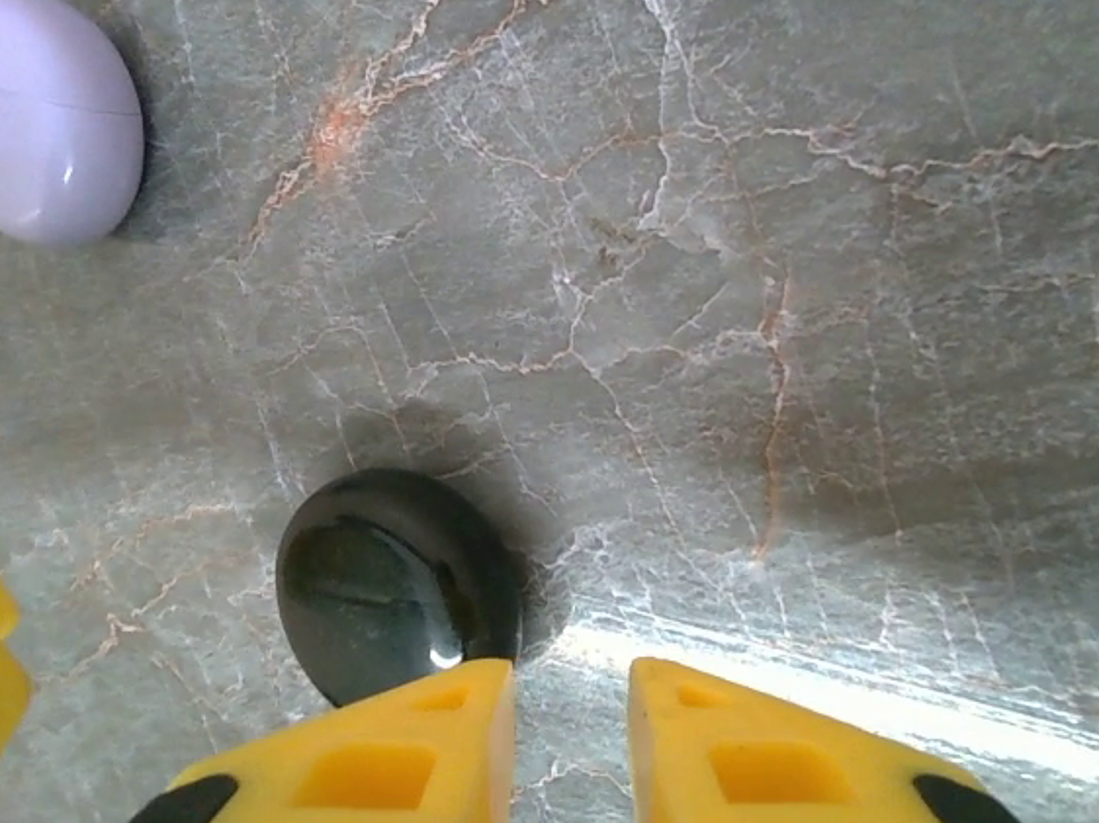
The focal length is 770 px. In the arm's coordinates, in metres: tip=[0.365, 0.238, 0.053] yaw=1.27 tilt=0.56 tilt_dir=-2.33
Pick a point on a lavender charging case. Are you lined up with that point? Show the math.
Lavender charging case: pixel (38, 106)
Going straight down, the gripper lands at: (678, 580)
Gap right in the image ≈ -0.121 m
Gap up in the image ≈ 0.079 m
Image right, in the arm's axes = (cos(yaw), sin(yaw)) = (cos(1.27), sin(1.27)) = (0.296, 0.955)
Image up, in the arm's axes = (-sin(yaw), cos(yaw)) = (-0.955, 0.296)
Move = gap right × image right + gap up × image up = -0.121 × (0.296, 0.955) + 0.079 × (-0.955, 0.296) = (-0.111, -0.092) m
Target = tip + move = (0.365, 0.238) + (-0.111, -0.092) = (0.254, 0.146) m
Length of the move = √((-0.111)² + (-0.092)²) = 0.144 m
Lined up (within 0.02 m)? 0.144 ≥ 0.02, so no
